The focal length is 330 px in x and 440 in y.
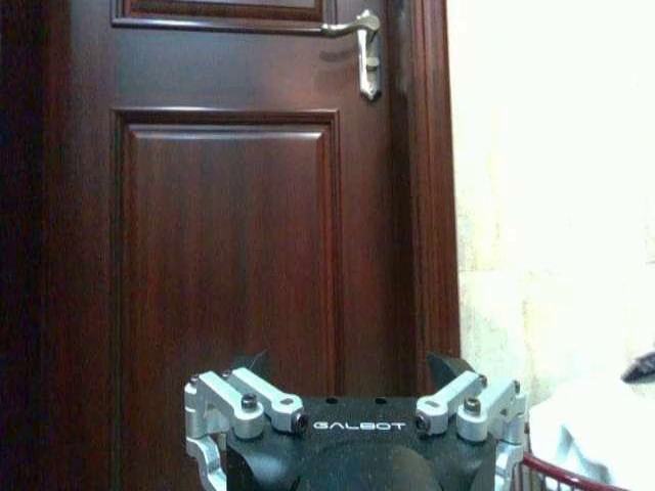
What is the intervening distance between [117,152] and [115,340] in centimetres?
27.2

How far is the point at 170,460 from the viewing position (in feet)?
2.070

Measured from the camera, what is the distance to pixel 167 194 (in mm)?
655

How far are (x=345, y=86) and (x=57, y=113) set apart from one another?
56.5cm

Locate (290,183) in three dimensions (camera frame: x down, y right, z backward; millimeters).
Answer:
(-101, -91, -691)

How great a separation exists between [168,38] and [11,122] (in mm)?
286

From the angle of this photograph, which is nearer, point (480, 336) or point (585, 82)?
point (480, 336)

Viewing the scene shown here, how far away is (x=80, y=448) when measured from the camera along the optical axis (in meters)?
0.609

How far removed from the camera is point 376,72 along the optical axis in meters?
0.713

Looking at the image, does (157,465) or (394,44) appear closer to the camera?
(157,465)

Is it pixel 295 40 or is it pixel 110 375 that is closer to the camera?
pixel 110 375

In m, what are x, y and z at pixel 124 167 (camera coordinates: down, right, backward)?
(-0.119, -0.411, -0.647)

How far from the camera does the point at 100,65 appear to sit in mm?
649

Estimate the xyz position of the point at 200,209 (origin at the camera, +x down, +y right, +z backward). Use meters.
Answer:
(-0.059, -0.268, -0.663)

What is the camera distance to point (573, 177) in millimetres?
671

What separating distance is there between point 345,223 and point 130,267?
1.403 ft

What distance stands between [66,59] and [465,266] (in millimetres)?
823

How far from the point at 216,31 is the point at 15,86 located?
0.349 metres

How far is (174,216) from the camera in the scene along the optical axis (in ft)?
2.149

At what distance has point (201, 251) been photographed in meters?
0.659

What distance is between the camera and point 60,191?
62.4 cm
